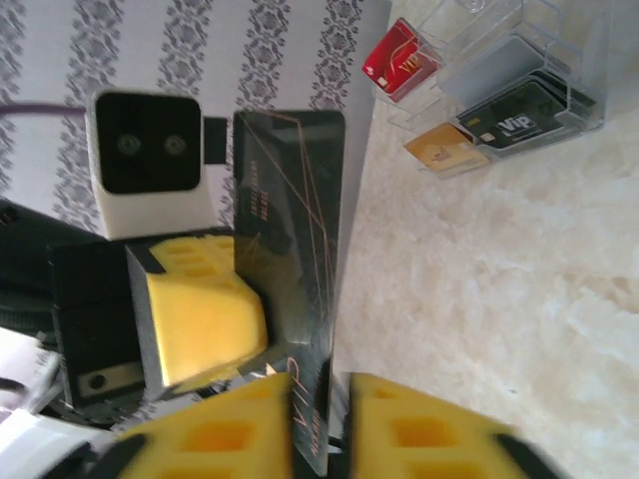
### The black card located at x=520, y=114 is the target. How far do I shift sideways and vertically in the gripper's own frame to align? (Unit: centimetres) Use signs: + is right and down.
15.4, -3.2

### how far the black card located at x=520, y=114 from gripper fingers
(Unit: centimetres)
28.8

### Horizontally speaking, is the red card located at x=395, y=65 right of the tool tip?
Yes.

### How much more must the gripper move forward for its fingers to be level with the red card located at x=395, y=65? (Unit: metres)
0.357

